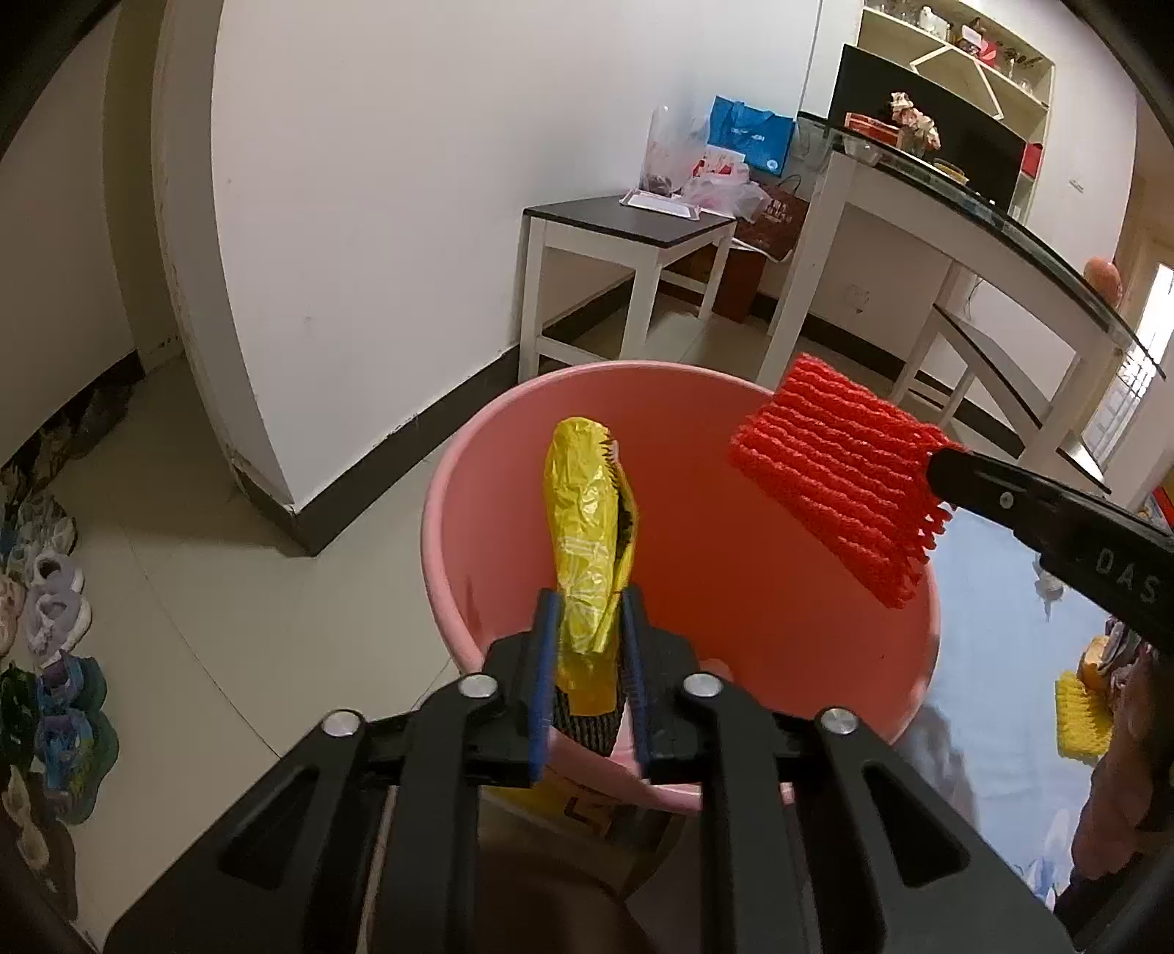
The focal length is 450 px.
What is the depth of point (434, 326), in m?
0.751
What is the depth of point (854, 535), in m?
0.136
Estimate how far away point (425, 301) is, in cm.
69.9
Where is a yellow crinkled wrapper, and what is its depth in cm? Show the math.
Position in the image: (585, 485)
Opposite edges: (555, 568), (632, 563)
Span in the image = sqrt((632 - 555)^2 + (568 - 563)^2) = 77 px
True span: about 2.3 cm
Depth = focal length * true span / span in the image = 450 * 2.3 / 77 = 13.4 cm
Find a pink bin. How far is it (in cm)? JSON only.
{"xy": [727, 571], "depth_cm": 28.9}
